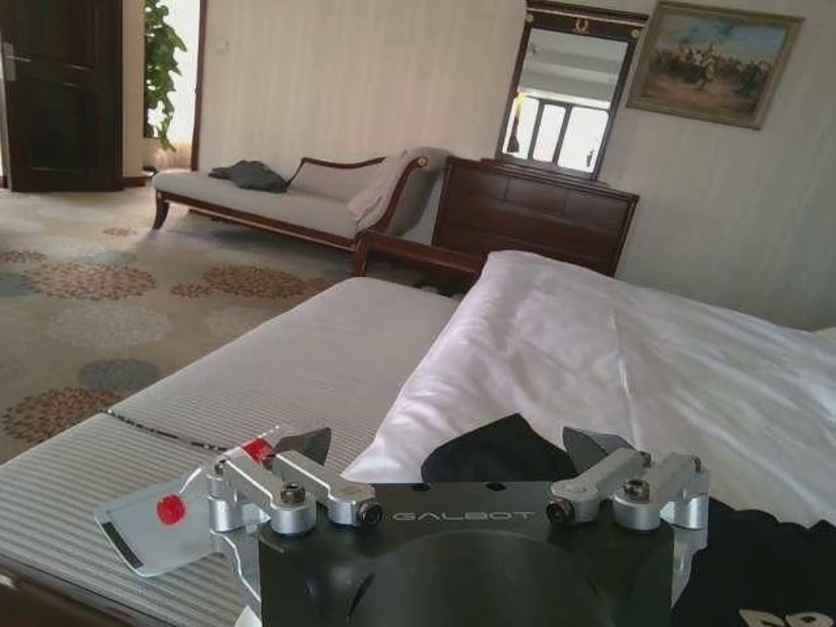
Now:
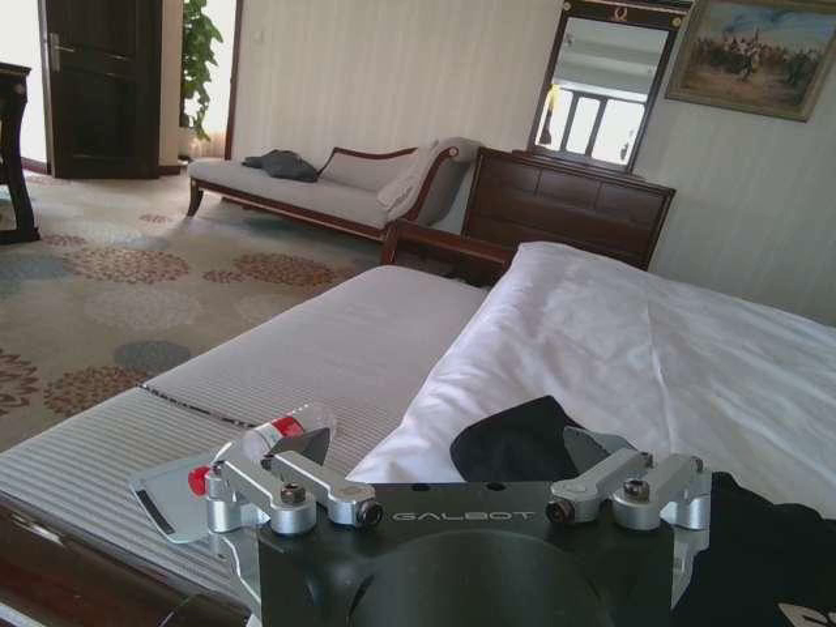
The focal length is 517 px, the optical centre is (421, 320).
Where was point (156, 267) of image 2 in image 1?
[121, 282]
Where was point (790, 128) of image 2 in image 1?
[745, 136]
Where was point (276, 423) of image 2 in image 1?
[246, 447]
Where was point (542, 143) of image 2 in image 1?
[510, 151]
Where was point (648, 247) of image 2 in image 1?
[614, 252]
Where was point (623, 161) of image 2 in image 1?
[589, 168]
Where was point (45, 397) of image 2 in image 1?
[4, 423]
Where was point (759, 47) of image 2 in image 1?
[713, 58]
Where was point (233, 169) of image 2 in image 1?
[199, 180]
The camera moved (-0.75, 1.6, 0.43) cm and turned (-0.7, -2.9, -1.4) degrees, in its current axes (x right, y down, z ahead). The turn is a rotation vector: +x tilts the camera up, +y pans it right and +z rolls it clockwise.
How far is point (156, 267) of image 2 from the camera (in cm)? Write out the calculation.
In image 1: (121, 282)
Lens distortion: small
Without the rotation = (121, 282) rotated by (0.7, 2.9, 1.4) degrees = (156, 270)
Disparity in y = 270 - 267 = 3 px, too small to triangulate
Estimated depth ≈ 253.9 cm
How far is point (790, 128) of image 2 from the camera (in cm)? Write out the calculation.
In image 1: (745, 136)
Lens distortion: small
Without the rotation = (745, 136) rotated by (0.7, 2.9, 1.4) degrees = (789, 131)
Disparity in y = 131 - 128 = 3 px, too small to triangulate
Estimated depth ≈ 302.0 cm
